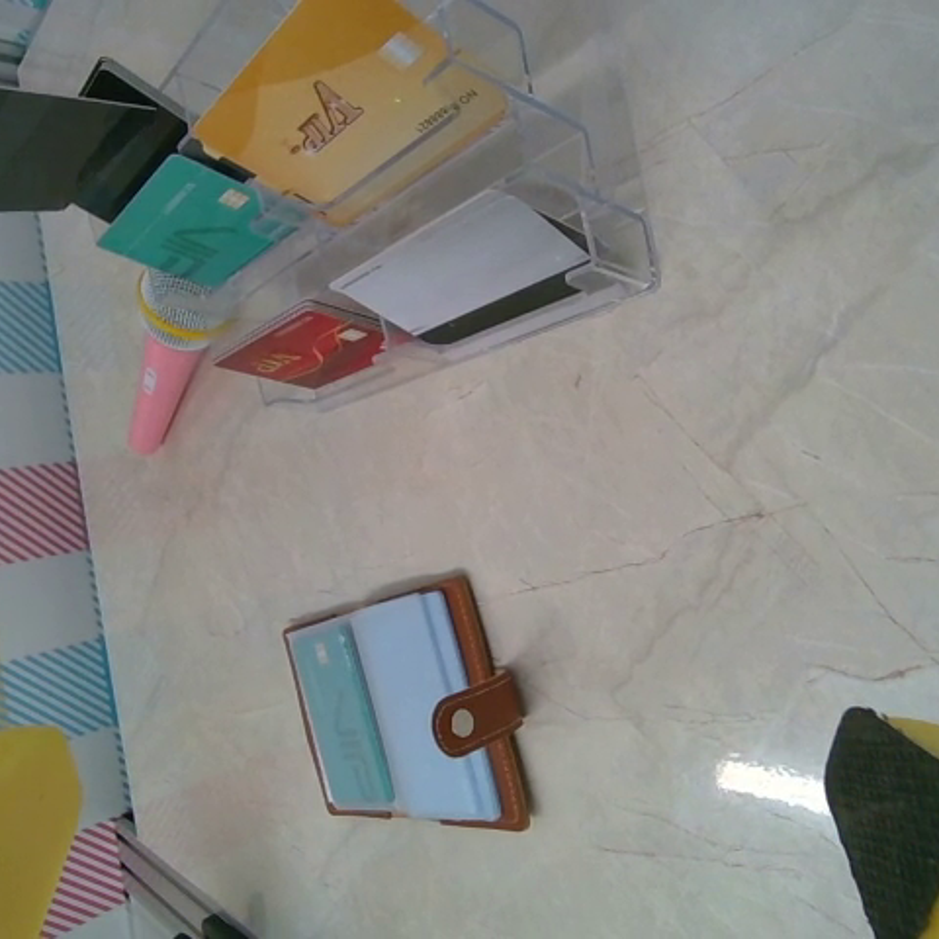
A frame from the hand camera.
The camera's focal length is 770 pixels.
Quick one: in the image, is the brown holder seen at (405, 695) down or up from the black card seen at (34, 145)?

down

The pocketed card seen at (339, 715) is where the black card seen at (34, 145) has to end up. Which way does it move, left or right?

right

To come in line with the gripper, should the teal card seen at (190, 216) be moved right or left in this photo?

right

